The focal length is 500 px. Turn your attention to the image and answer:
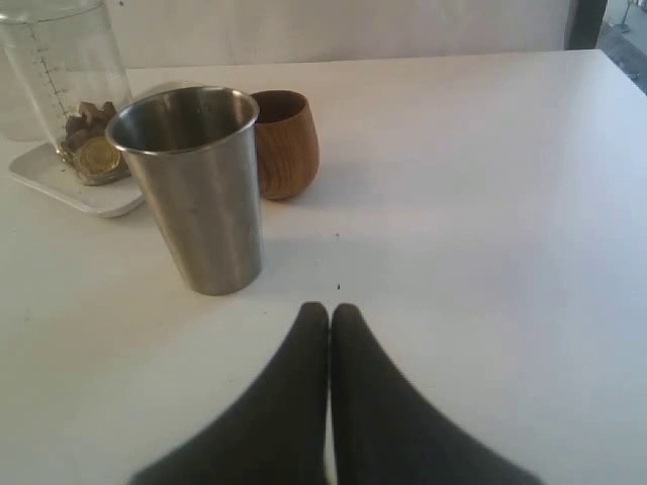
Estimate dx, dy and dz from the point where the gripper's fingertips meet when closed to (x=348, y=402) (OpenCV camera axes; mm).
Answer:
(2, -5, -42)

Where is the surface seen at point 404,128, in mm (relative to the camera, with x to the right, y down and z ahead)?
(88, -98, 533)

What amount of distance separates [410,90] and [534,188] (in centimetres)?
24.5

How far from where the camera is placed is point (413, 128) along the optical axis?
1.743 ft

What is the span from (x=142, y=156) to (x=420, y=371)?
0.191 metres

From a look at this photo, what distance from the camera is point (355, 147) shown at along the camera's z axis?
20.02 inches

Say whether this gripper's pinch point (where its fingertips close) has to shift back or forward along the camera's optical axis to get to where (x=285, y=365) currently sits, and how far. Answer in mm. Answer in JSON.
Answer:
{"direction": "back", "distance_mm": 33}

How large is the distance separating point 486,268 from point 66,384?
0.277 m

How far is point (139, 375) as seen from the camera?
0.973 feet

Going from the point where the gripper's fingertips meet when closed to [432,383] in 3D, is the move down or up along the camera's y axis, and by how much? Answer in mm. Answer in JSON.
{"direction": "down", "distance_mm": 56}

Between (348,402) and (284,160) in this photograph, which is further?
(284,160)

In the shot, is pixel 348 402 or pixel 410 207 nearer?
pixel 348 402

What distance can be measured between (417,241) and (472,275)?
0.051m

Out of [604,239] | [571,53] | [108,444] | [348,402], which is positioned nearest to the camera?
[348,402]

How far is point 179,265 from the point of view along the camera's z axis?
334mm

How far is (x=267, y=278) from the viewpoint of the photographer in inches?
14.04

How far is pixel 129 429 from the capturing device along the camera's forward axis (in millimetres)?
268

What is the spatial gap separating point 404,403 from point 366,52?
69.7cm

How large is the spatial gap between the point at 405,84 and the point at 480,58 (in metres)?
0.134

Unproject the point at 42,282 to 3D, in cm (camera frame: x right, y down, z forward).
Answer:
(-20.6, 4.6, 37.2)

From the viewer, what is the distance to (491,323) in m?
0.307

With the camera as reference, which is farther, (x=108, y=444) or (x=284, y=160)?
(x=284, y=160)

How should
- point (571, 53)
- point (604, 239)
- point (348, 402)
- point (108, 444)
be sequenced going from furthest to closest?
point (571, 53), point (604, 239), point (108, 444), point (348, 402)

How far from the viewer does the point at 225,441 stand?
0.064 meters

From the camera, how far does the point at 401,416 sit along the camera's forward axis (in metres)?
0.072

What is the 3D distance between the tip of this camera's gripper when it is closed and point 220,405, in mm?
179

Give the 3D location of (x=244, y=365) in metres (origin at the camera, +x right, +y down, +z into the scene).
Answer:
(-0.046, 0.086, 0.296)
